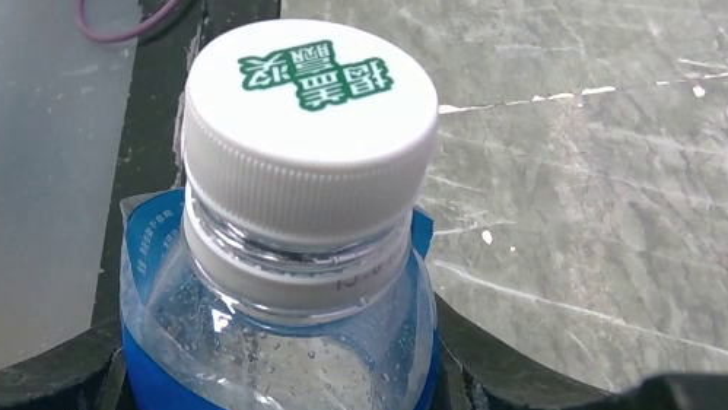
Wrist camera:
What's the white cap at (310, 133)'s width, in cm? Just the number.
2.7
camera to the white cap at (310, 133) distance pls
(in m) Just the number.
0.058
